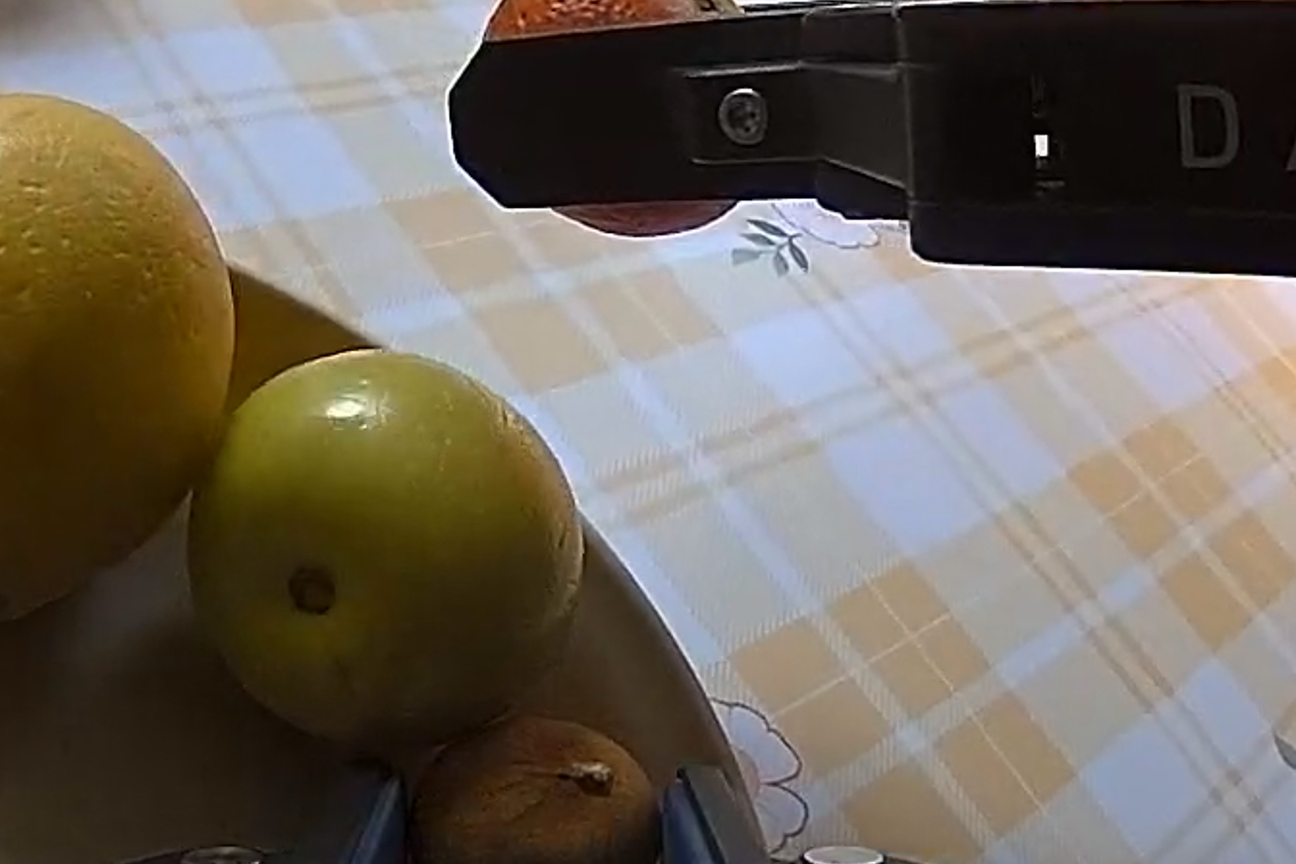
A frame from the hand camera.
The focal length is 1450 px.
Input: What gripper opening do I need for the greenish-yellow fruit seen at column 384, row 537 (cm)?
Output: ~4.4 cm
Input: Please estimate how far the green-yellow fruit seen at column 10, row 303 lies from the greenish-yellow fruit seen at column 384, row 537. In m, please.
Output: ~0.046 m
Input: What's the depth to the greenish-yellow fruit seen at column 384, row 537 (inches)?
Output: ~5.9 in
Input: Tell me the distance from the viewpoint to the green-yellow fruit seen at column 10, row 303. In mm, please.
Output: ~142 mm
